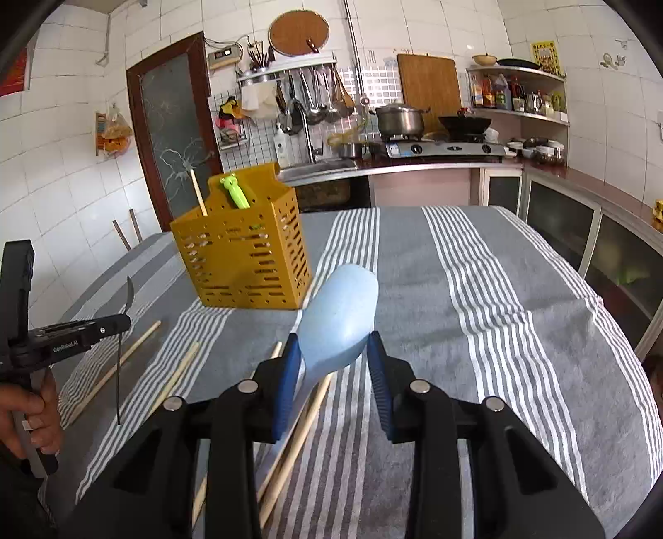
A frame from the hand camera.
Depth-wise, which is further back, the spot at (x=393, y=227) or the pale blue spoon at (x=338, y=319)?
The spot at (x=393, y=227)
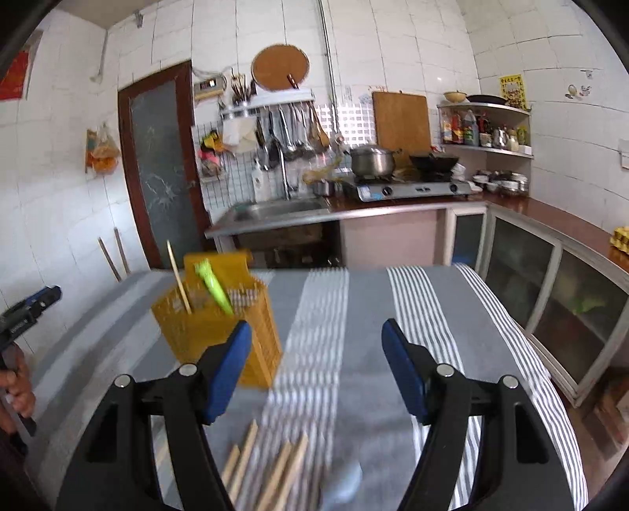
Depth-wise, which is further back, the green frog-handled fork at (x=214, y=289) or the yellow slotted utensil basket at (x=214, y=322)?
The green frog-handled fork
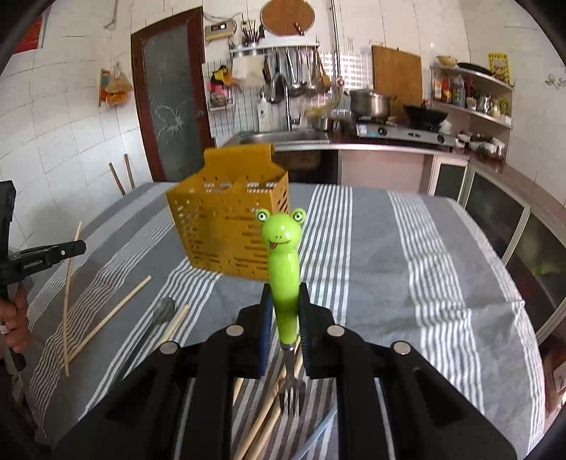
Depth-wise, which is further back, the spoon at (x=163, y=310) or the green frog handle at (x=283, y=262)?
The spoon
